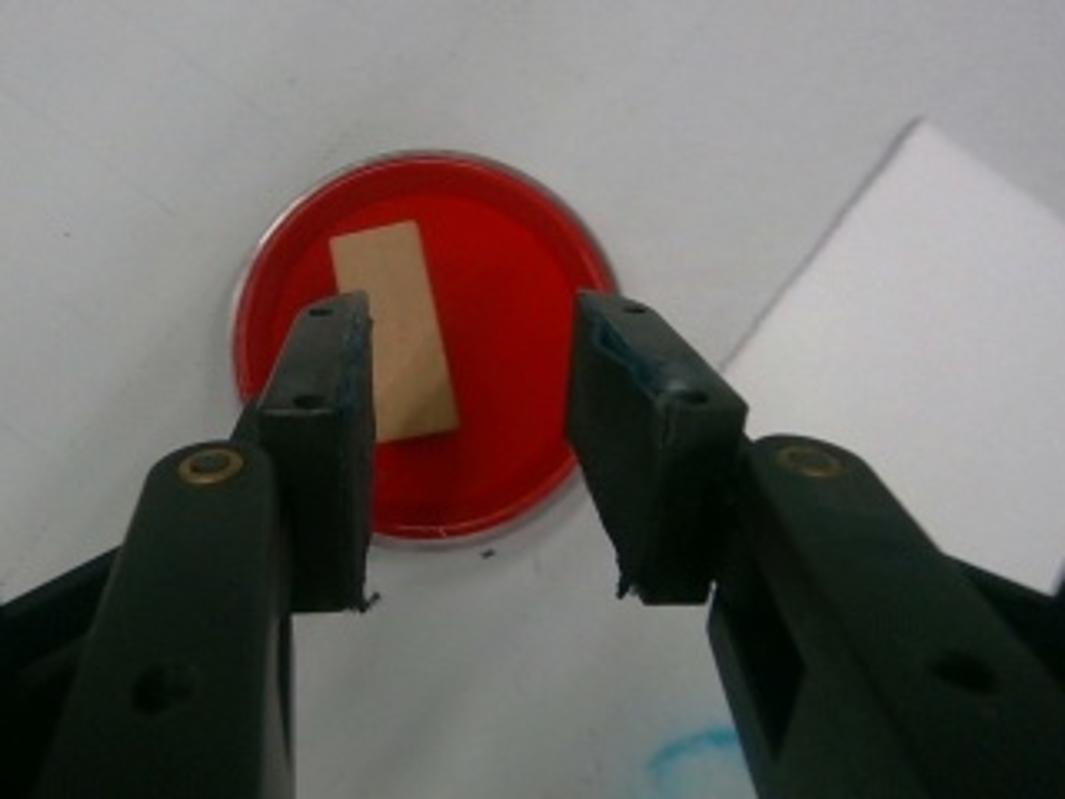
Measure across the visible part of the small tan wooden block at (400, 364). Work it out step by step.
True size ≈ 4.1 cm
Opposite edges: (372, 230), (416, 439)
Apparent size = √((416 - 372)² + (439 - 230)²) = 214 px
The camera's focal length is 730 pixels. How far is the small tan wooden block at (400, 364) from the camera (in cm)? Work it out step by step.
Depth = focal length · true size / apparent size = 730 · 4.1 / 214 = 14.0 cm
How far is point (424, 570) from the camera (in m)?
0.15
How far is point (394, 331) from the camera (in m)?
0.13
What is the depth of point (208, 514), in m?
0.06
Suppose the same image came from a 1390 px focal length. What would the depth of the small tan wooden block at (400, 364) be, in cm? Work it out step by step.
Depth = focal length · true size / apparent size = 1390 · 4.1 / 214 = 26.6 cm
